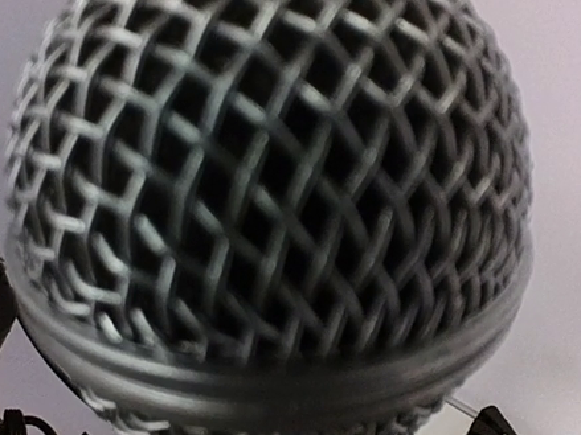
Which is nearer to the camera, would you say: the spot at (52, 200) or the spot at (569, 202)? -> the spot at (52, 200)
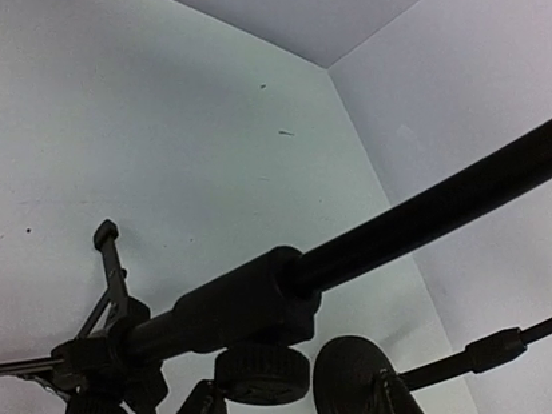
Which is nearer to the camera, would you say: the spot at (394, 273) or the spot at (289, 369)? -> the spot at (289, 369)
